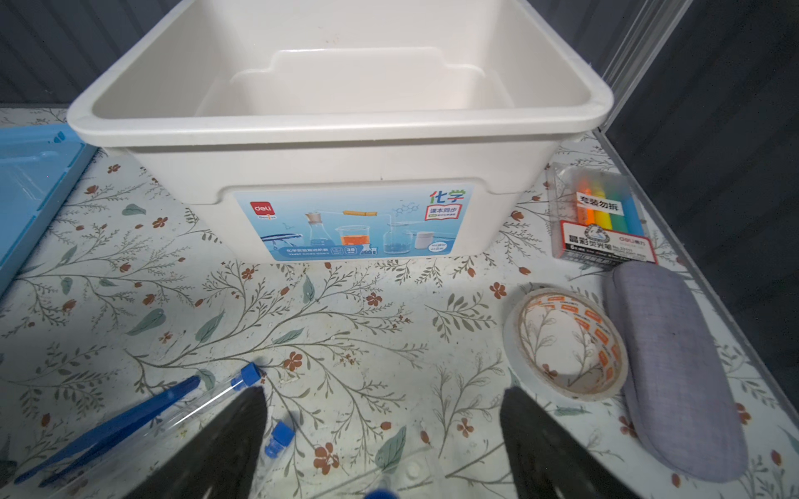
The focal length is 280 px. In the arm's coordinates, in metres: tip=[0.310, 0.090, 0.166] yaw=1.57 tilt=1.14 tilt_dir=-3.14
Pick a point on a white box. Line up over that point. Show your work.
White box: pixel (309, 132)
Going straight down, the gripper lands at: (383, 445)
Gap right in the picture ≈ -0.039 m
Gap up in the picture ≈ 0.122 m
Picture right, in the arm's axes = (cos(yaw), sin(yaw)) = (cos(1.57), sin(1.57)) = (0.001, 1.000)
Picture up, in the arm's axes = (-sin(yaw), cos(yaw)) = (-1.000, 0.001)
Move = gap right × picture right + gap up × picture up = -0.039 × (0.001, 1.000) + 0.122 × (-1.000, 0.001) = (-0.122, -0.039) m
Goal = tip + move = (0.310, 0.090) + (-0.122, -0.039) = (0.188, 0.051) m
Distance to move = √((-0.122)² + (-0.039)²) = 0.128 m
Lined up to begin with (within 0.02 m)? 0.128 ≥ 0.02, so no
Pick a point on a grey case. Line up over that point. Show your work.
Grey case: pixel (683, 414)
Going straight down, the gripper lands at: (383, 445)
Gap right in the picture ≈ 0.212 m
Gap up in the picture ≈ 0.012 m
Picture right, in the arm's axes = (cos(yaw), sin(yaw)) = (cos(1.57), sin(1.57)) = (0.001, 1.000)
Picture up, in the arm's axes = (-sin(yaw), cos(yaw)) = (-1.000, 0.001)
Move = gap right × picture right + gap up × picture up = 0.212 × (0.001, 1.000) + 0.012 × (-1.000, 0.001) = (-0.012, 0.212) m
Goal = tip + move = (0.310, 0.090) + (-0.012, 0.212) = (0.298, 0.302) m
Distance to move = √((-0.012)² + 0.212²) = 0.212 m
Lined up to begin with (within 0.02 m)? 0.212 ≥ 0.02, so no
